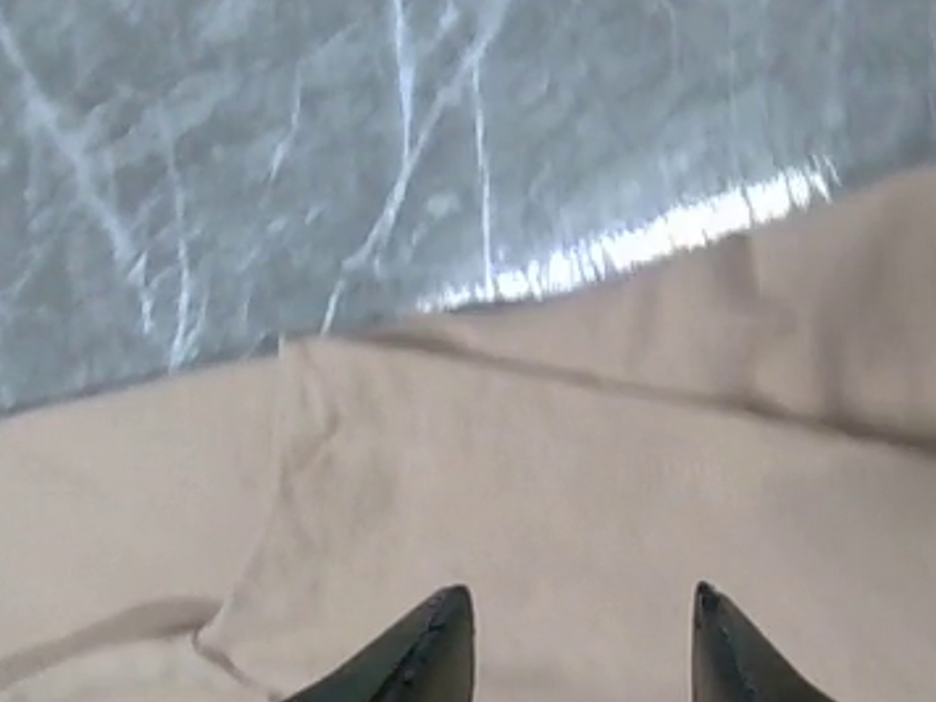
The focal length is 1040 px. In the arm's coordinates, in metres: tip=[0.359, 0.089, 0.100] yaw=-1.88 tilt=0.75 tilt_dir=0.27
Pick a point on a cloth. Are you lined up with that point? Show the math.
Cloth: at (847, 414)
Spot straight below the gripper: (777, 477)
Offset right in the image ≈ 0.014 m
Offset up in the image ≈ 0.015 m
Image right, in the arm's axes = (cos(yaw), sin(yaw)) = (cos(-1.88), sin(-1.88)) = (-0.304, -0.953)
Image up, in the arm's axes = (-sin(yaw), cos(yaw)) = (0.953, -0.304)
Move = offset right × image right + offset up × image up = 0.014 × (-0.304, -0.953) + 0.015 × (0.953, -0.304) = (0.010, -0.018) m
New position = tip + move = (0.359, 0.089) + (0.010, -0.018) = (0.369, 0.071) m
Length of the move = √(0.010² + (-0.018)²) = 0.021 m
Lined up (within 0.02 m)? 0.021 ≥ 0.02, so no
